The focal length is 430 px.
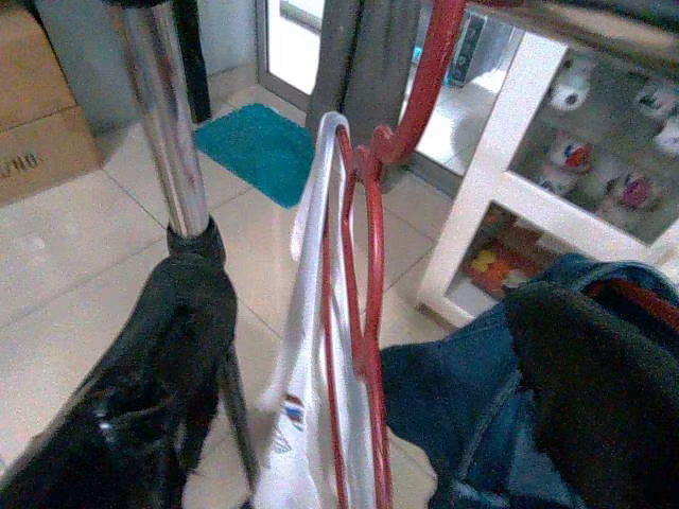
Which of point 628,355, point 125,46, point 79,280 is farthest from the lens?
point 79,280

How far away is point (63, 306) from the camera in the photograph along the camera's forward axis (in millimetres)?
981

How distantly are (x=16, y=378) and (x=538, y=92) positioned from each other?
3.600ft

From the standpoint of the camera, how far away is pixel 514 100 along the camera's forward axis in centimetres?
64.1

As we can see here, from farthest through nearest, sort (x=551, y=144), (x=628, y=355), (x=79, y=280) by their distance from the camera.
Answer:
(x=79, y=280), (x=551, y=144), (x=628, y=355)

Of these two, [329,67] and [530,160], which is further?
[329,67]

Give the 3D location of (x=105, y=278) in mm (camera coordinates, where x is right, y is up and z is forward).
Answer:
(-572, -69, 1040)

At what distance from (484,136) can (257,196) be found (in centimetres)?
74.1

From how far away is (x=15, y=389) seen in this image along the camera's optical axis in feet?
2.823

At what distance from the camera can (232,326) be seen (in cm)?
8.9

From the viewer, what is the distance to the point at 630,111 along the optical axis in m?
0.624

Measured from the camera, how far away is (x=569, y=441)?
0.262 feet

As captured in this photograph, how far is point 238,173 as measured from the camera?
4.355 feet

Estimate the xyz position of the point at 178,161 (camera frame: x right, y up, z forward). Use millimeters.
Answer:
(-74, 40, 195)

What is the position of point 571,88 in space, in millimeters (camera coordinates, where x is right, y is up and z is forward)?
(341, 239, 633)

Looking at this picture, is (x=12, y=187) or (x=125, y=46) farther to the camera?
(x=12, y=187)

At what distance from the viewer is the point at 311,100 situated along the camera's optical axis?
118.7 centimetres

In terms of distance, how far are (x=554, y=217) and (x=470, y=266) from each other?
0.328 m

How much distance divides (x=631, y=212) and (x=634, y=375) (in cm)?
74.8

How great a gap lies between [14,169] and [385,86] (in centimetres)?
98.8

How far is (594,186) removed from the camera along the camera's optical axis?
0.707m

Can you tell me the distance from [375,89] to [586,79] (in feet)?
1.696
